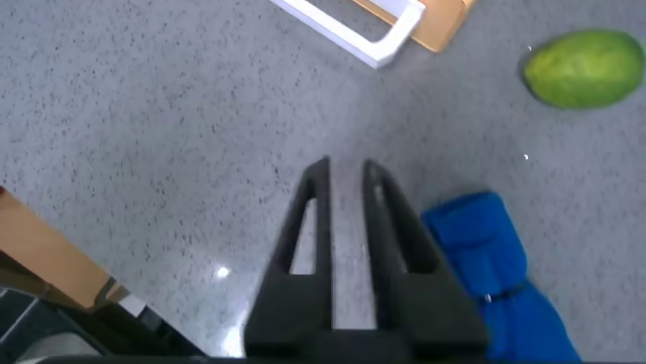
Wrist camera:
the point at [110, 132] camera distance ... 32.2 cm.
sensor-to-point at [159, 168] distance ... 31.5 cm.
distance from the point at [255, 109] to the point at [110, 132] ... 14.7 cm.
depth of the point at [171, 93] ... 32.5 cm.
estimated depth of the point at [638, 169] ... 29.8 cm.
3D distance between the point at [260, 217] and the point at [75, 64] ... 25.1 cm.
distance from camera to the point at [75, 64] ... 33.3 cm.
